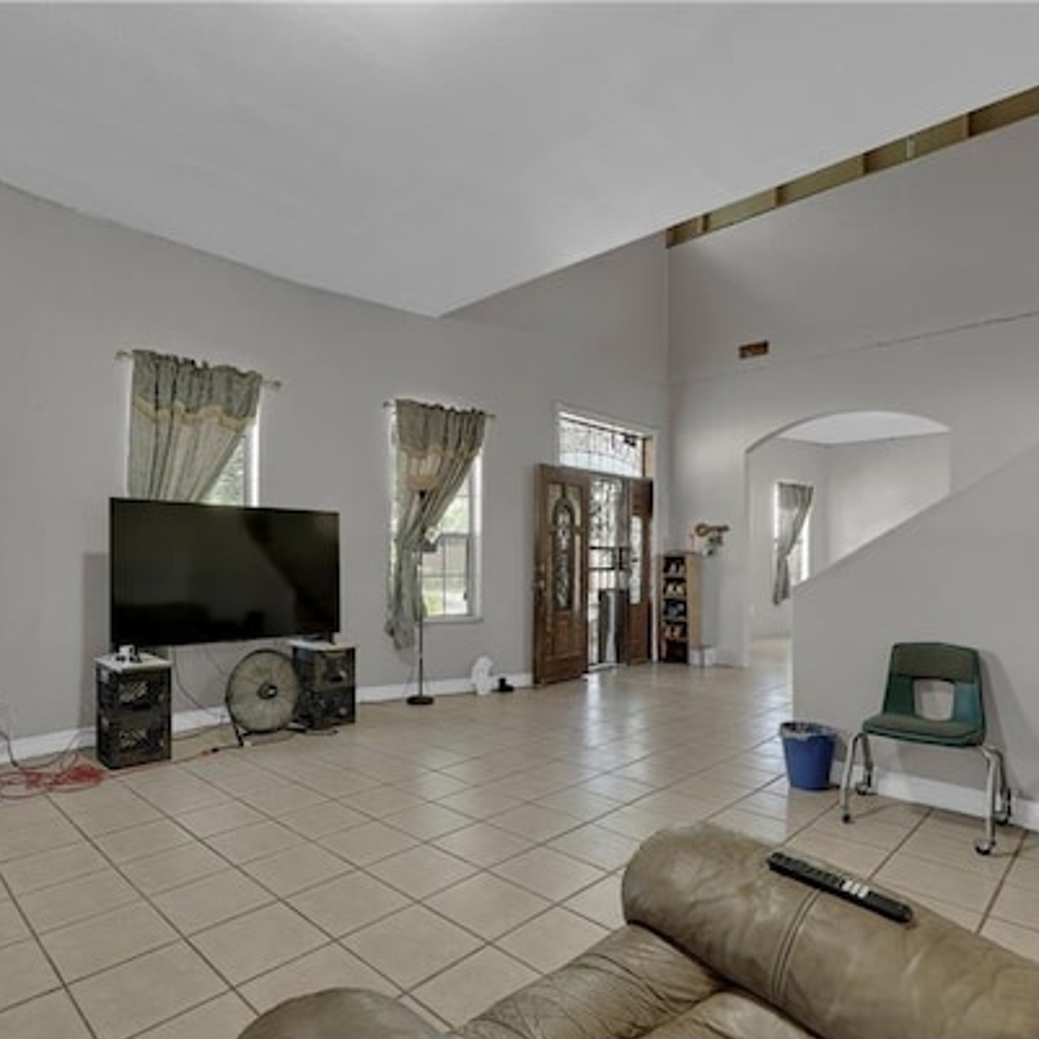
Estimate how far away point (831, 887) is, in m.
1.28
